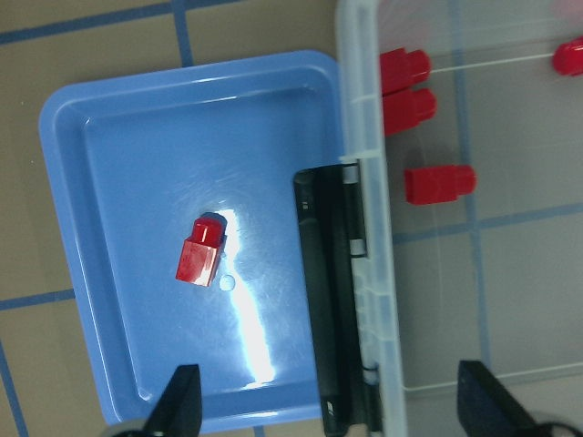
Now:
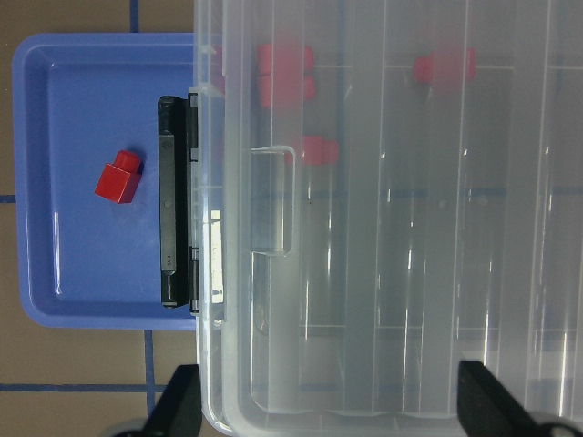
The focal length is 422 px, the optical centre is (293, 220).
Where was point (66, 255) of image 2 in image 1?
[144, 350]
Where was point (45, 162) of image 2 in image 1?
[99, 244]
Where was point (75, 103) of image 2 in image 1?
[124, 165]
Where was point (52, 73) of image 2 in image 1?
[88, 131]
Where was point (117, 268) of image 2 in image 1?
[210, 355]
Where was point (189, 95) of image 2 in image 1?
[341, 166]
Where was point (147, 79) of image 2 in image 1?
[211, 122]
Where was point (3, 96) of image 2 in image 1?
[30, 169]
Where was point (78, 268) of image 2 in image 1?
[162, 362]
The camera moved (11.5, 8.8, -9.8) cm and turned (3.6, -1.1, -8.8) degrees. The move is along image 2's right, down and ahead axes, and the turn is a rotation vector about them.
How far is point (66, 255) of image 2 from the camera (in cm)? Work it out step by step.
Same point in image 1: (144, 350)
Lens distortion: small
Without the rotation = (144, 350) rotated by (-3.6, 1.1, 8.8) degrees = (130, 354)
Shift in y = 354 - 255 = 99 px
Pixels from centre = 354 - 220 = 134 px
Depth = (focal length * move down - pixels from centre * move ahead) / shift = (422 * 8.8 - 134 * (-9.8)) / 99 = (3713.6 - (-1313.2)) / 99 = 5026.8 / 99 = 50.8 cm
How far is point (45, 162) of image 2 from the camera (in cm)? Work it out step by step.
Same point in image 1: (99, 244)
Lens distortion: small
Without the rotation = (99, 244) rotated by (-3.6, 1.1, 8.8) degrees = (105, 241)
Shift in y = 241 - 162 = 79 px
Pixels from centre = 241 - 220 = 21 px
Depth = (focal length * move down - pixels from centre * move ahead) / shift = (422 * 8.8 - 21 * (-9.8)) / 79 = (3713.6 - (-205.8)) / 79 = 3919.4 / 79 = 49.6 cm
